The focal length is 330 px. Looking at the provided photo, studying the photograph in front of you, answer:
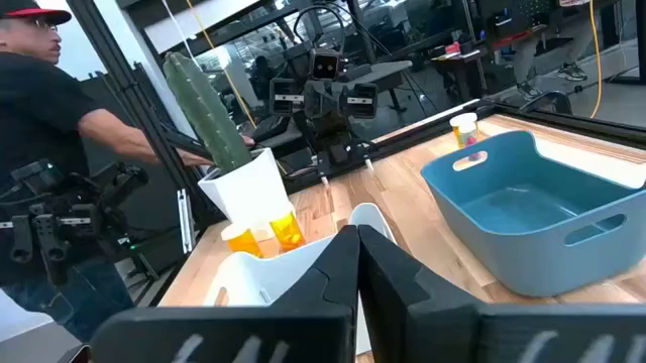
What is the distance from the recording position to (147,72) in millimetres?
3228

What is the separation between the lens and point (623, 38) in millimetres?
3094

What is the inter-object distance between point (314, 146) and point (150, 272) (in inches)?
95.32

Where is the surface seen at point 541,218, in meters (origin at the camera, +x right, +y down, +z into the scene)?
(0.237, 0.042, 0.365)

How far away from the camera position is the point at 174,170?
733mm

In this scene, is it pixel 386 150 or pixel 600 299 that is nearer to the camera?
pixel 600 299

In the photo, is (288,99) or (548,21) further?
(548,21)

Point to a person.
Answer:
(45, 151)

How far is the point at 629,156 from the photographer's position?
407 mm

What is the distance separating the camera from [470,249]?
35.4 centimetres

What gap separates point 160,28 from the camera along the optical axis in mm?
3314

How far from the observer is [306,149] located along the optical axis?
1128mm

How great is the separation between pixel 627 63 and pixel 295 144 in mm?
3519

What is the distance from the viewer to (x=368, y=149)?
785mm

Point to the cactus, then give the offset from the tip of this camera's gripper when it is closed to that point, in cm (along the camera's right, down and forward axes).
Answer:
[205, 99], offset (-23.1, -16.2, 46.4)

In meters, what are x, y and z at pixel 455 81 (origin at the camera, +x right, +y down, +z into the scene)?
(1.060, -0.845, 2.757)

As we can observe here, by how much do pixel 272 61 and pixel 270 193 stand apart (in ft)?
10.751

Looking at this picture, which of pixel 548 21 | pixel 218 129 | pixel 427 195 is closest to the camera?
pixel 427 195

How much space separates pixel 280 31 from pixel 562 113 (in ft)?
10.982
